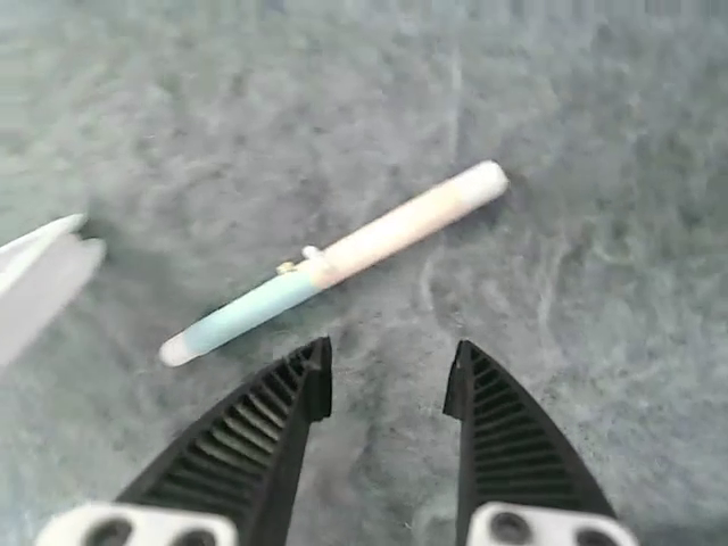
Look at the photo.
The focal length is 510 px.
Is the spot at (520,498) nearer the camera than the spot at (262,240) is?
yes
What depth would a depth sensor at the camera report for the spot at (166,125)? Measure in cm.
Depth: 19.5 centimeters.
Find the depth of the spot at (553,100). Measure in cm.
About 15.8 centimeters from the camera.
distance the spot at (520,498) and the spot at (527,179)
Measure in cm.
Somewhere around 10.6 centimeters.
What is the distance between the spot at (262,240) and the spot at (414,162), measured point to point? Measure in cm.
About 6.3 centimeters apart.
